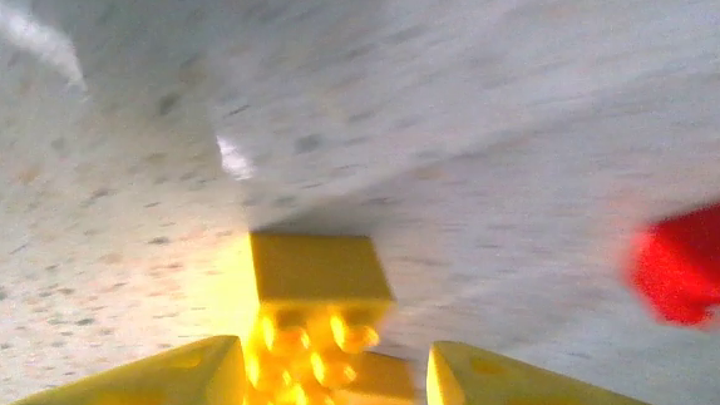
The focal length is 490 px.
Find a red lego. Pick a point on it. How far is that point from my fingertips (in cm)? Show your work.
Where the fingertips would meet: pixel (335, 364), depth ≈ 9.3 cm
Red lego: pixel (686, 262), depth ≈ 14.1 cm
Forward = object depth − fingertip depth = 14.1 − 9.3 = 4.8 cm
Right of the fingertips ≈ 10.3 cm
Down from the fingertips ≈ -1.2 cm
Distance = √(forward² + right² + down²) = √(4.8² + 10.3² + (-1.2)²) = 11.4 cm
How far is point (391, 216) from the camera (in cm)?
11.9
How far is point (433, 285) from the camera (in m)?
0.145
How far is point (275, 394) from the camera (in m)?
0.125
